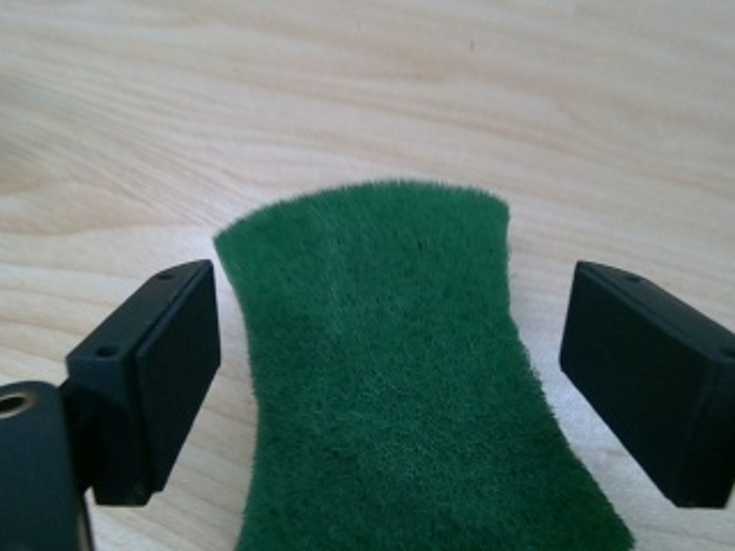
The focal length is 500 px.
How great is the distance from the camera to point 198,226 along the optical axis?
0.162 meters

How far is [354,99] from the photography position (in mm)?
192

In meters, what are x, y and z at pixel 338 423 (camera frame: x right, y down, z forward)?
(-0.006, 0.030, 0.102)

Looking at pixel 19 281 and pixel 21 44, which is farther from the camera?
pixel 21 44

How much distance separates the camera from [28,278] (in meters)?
0.152

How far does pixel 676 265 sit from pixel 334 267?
106 millimetres

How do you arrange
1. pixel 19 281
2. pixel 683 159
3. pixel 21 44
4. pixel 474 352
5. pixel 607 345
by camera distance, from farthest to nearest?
pixel 21 44
pixel 683 159
pixel 19 281
pixel 474 352
pixel 607 345

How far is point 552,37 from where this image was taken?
0.210 meters

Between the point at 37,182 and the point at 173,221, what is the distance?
0.182 feet

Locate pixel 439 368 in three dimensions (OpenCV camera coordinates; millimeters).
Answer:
(16, 21, 113)

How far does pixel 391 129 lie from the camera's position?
0.602 feet

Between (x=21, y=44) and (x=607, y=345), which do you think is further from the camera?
(x=21, y=44)

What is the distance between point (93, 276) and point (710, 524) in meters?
0.180

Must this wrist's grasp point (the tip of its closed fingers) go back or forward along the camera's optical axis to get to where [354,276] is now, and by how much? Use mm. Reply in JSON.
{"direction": "forward", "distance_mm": 22}

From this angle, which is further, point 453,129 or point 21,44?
point 21,44

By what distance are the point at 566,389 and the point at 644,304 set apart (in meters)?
0.050

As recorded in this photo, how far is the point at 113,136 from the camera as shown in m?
0.183

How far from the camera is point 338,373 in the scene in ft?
0.371

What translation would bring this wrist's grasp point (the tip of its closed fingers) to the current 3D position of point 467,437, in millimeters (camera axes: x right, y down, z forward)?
(15, 26, -13)

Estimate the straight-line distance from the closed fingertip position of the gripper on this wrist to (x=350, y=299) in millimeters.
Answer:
18

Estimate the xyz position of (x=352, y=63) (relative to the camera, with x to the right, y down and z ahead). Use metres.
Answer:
(-0.006, -0.086, 0.202)

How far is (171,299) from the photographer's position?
79mm

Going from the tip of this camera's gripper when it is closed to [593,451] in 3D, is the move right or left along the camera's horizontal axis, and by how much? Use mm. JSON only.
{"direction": "right", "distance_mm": 51}

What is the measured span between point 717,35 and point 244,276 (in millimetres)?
218

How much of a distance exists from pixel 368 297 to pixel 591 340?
0.180 feet

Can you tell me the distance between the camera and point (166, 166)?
175mm

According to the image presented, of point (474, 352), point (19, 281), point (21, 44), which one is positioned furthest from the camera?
point (21, 44)
